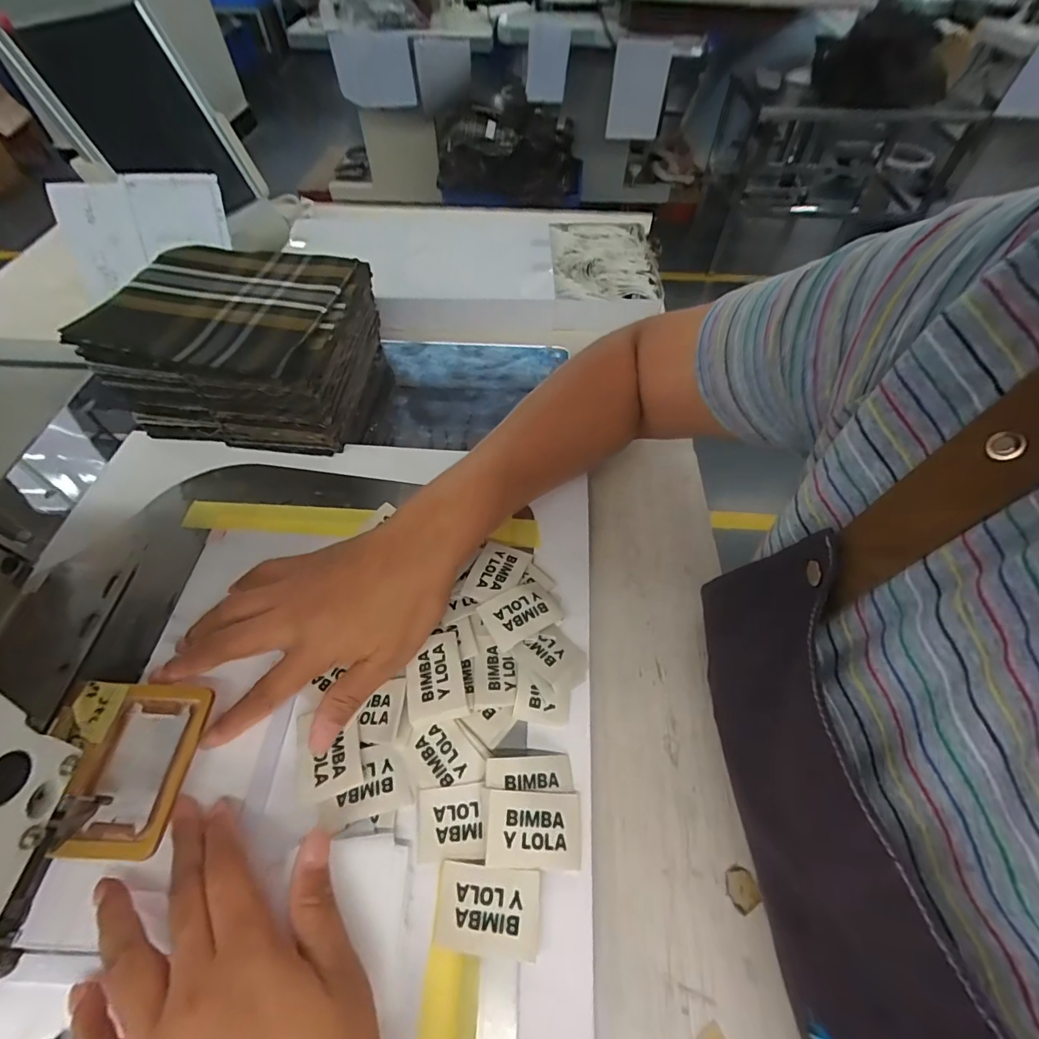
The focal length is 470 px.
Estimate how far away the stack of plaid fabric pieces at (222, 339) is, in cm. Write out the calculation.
Endpoints: (60, 337), (386, 362)
True span ≈ 27.2 cm
Apparent span = sqrt((386 - 60)^2 + (362 - 337)^2) = 327 px
Distance = focal length * true span / apparent span = 470 * 27.2 / 327 = 39.1 cm
